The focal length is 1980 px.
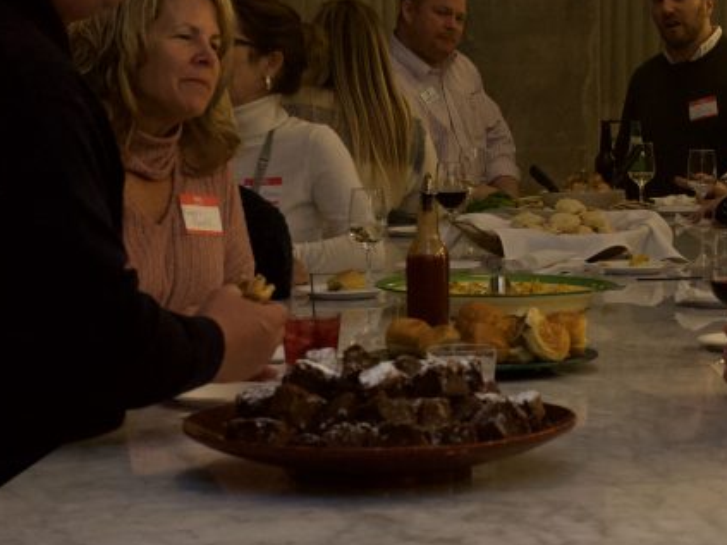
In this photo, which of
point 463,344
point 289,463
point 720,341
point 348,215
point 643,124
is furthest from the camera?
point 643,124

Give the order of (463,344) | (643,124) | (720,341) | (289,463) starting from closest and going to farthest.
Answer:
(289,463) → (463,344) → (720,341) → (643,124)

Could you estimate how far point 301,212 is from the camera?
441cm

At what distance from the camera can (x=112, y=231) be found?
1902 mm

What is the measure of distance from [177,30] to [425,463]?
130 cm

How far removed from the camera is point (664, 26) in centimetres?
688

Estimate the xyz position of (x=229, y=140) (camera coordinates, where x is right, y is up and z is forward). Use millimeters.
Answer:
(-200, 198, 2980)

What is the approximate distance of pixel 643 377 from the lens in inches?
96.1

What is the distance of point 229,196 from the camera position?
3092 millimetres

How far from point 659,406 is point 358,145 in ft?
9.05

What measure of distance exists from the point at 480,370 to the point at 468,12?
208 inches

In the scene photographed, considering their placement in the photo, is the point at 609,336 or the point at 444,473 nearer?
the point at 444,473

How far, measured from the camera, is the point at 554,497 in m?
1.77

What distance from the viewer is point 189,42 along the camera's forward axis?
9.58 ft

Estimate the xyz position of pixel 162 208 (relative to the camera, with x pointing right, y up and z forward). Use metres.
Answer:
(-0.29, 0.09, 2.89)

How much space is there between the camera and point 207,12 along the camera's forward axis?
9.78ft

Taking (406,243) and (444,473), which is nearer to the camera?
(444,473)

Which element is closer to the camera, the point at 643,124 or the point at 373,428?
the point at 373,428

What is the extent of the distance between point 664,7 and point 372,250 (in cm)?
364

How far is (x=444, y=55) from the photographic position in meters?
6.38

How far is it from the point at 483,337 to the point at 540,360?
8 centimetres

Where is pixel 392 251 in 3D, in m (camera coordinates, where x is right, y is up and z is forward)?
(0.06, 0.04, 4.09)

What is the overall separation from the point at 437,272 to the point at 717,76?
4.33 m
